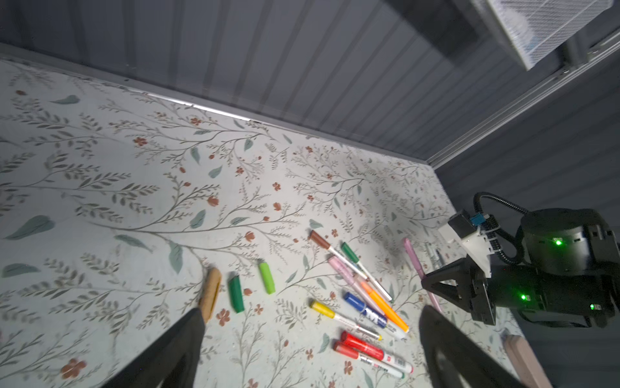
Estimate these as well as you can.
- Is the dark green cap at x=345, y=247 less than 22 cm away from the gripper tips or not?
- no
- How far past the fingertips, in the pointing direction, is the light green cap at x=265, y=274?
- about 17.1 cm
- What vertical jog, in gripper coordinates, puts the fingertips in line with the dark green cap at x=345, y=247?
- 18.5 cm down
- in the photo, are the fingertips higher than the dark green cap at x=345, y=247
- no
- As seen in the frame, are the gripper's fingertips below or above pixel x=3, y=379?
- above
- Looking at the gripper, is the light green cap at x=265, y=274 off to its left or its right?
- left
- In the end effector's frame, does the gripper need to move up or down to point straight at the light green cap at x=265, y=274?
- down
